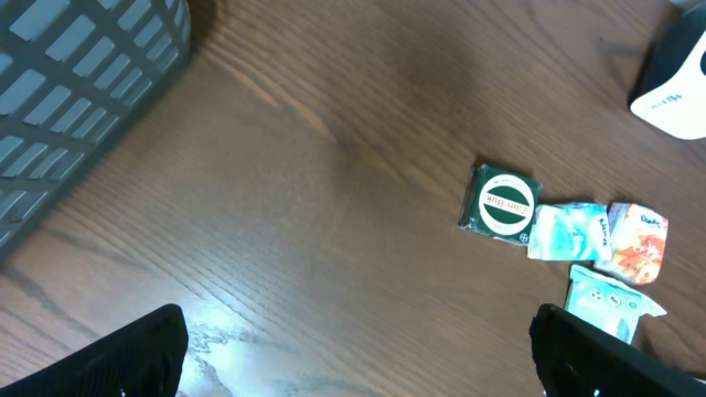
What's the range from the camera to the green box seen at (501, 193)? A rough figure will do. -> I'd say 0.33 metres.
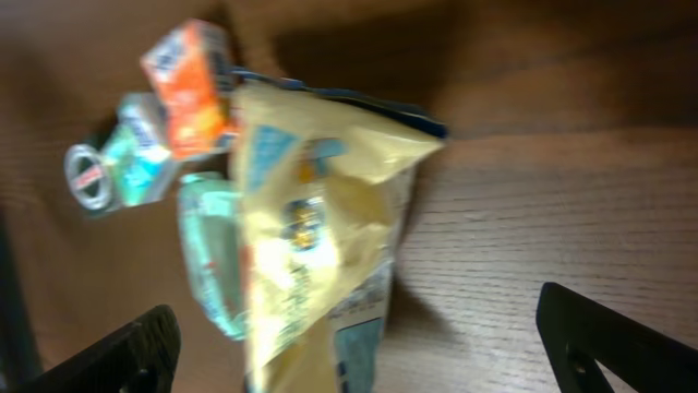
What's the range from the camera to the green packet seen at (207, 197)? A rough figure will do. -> I'd say 0.21 metres.
